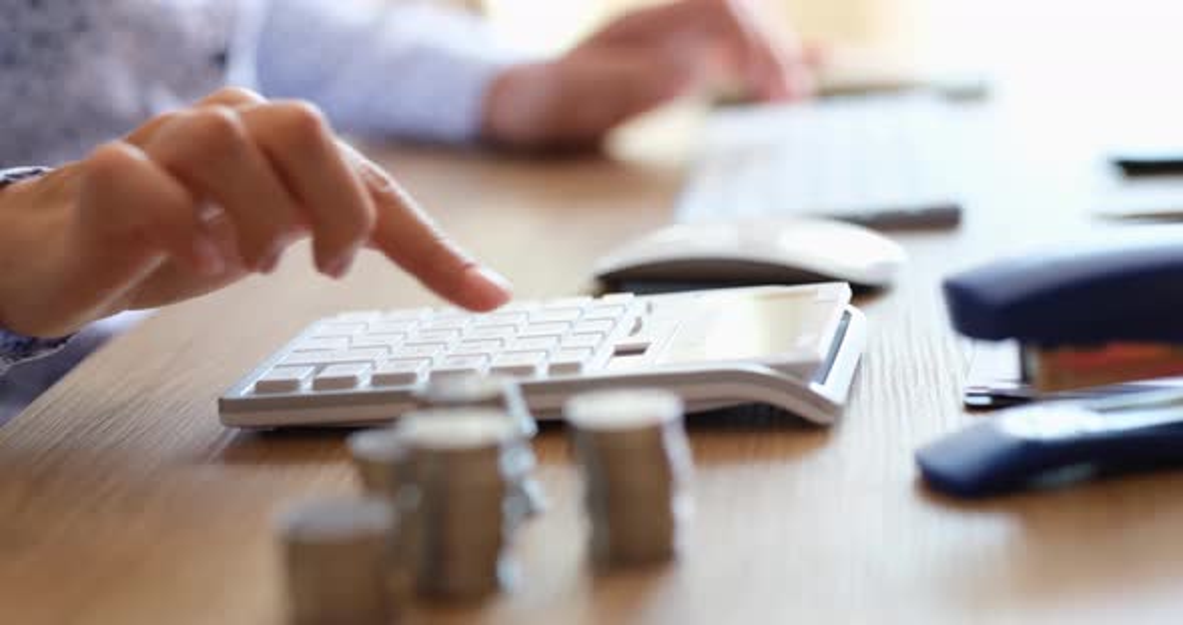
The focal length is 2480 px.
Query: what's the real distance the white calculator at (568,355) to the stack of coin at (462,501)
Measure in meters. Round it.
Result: 0.12 meters or so.
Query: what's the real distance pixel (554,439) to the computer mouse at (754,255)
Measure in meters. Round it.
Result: 0.15 meters or so.
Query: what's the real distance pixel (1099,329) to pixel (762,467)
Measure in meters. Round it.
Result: 0.08 meters or so.
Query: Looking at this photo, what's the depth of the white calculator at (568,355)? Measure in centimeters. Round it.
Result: Around 59 centimeters.
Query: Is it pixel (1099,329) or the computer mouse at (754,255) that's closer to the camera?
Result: Pixel (1099,329) is nearer.
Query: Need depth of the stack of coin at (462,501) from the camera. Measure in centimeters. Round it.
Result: Looks like 48 centimeters.
